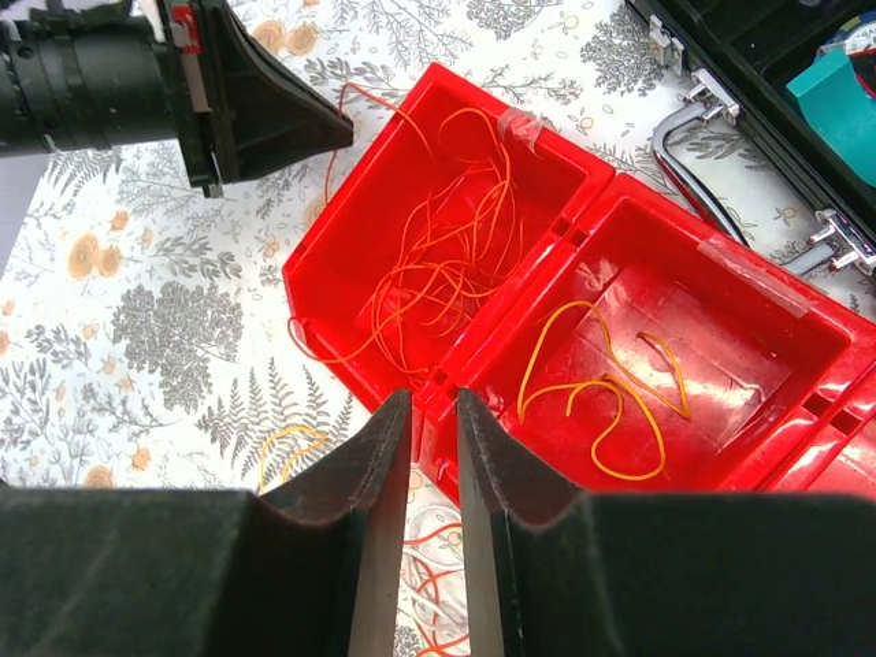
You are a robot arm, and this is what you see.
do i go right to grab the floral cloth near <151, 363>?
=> no
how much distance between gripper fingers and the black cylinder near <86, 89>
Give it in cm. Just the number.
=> 22.3
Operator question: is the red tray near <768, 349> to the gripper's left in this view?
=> no
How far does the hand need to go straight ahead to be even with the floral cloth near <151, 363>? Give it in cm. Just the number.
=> 18.6
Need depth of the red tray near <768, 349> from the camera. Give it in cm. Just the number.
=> 26.1
